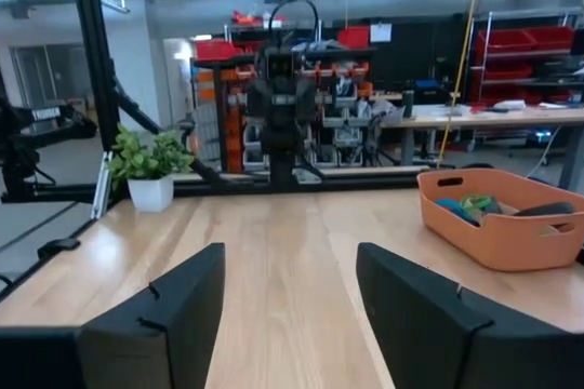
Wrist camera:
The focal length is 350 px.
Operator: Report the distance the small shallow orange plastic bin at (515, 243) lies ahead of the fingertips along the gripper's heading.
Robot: Roughly 0.264 metres.
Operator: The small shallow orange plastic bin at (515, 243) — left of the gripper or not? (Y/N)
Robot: N.
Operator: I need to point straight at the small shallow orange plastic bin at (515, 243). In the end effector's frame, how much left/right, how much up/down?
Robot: Right 0.290 metres, down 0.137 metres.
